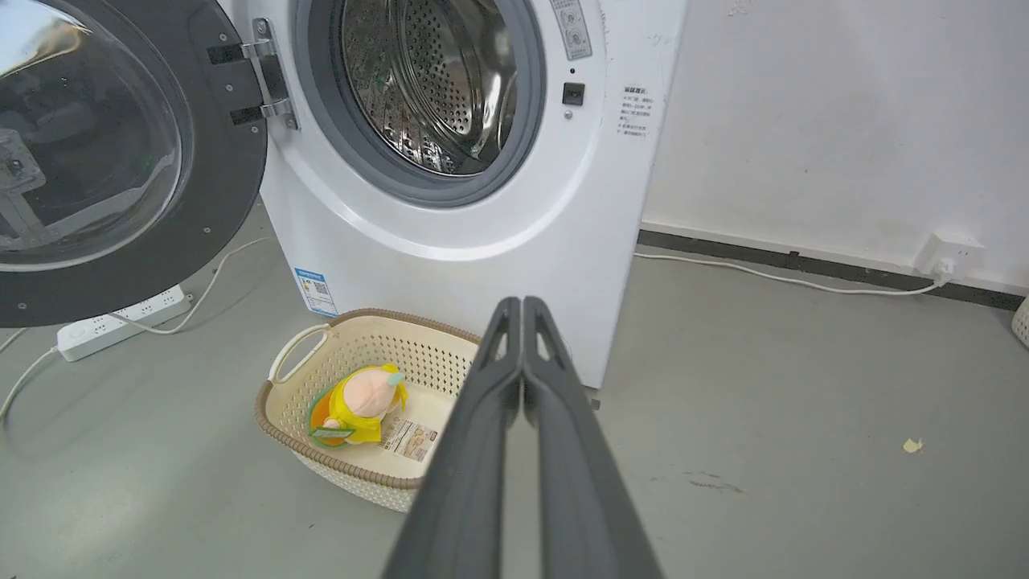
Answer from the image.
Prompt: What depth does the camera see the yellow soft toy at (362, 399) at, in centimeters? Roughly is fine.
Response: That's 53 cm.

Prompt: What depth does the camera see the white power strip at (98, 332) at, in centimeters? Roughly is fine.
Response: That's 77 cm.

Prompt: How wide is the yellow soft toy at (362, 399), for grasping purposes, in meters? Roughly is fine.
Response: Best guess: 0.10 m.

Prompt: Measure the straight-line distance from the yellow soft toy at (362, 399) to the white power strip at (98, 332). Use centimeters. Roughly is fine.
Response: Just about 70 cm.

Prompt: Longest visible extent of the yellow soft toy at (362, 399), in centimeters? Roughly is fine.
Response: Approximately 14 cm.

